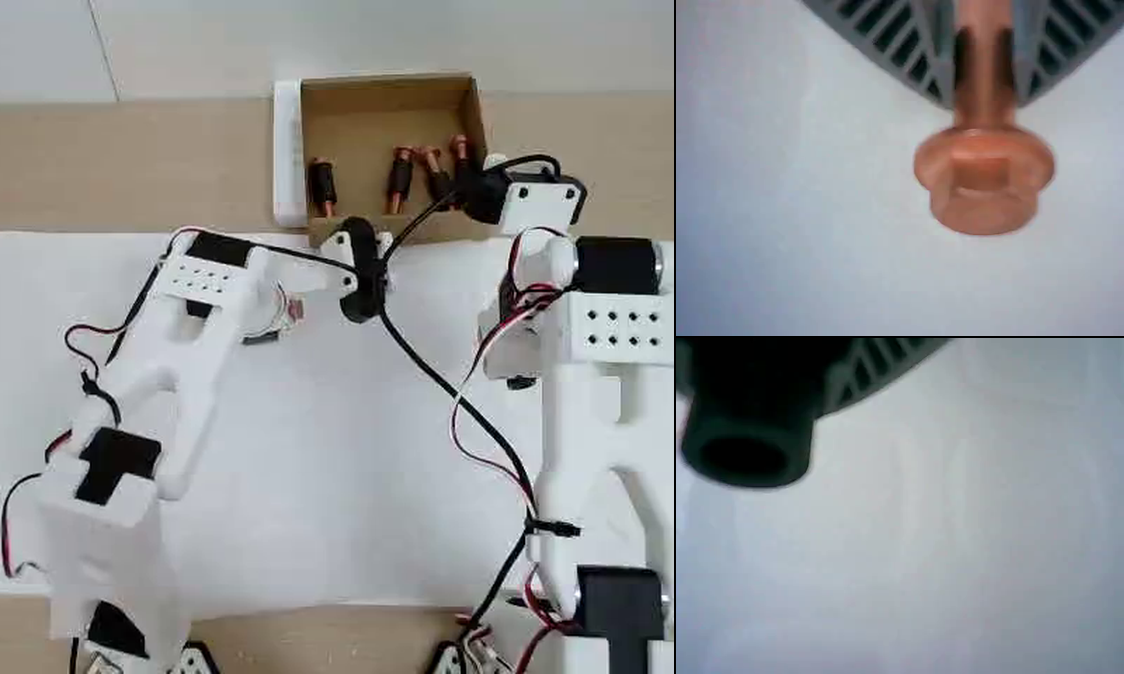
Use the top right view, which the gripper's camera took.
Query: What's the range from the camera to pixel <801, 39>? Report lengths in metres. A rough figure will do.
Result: 0.14 m
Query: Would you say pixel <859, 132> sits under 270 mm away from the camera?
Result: yep
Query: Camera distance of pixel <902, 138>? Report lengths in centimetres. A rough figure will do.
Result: 14 cm
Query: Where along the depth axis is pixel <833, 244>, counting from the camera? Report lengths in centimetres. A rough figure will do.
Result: 17 cm
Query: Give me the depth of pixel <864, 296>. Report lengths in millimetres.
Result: 179 mm
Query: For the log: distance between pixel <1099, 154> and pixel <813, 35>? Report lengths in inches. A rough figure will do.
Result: 5 in
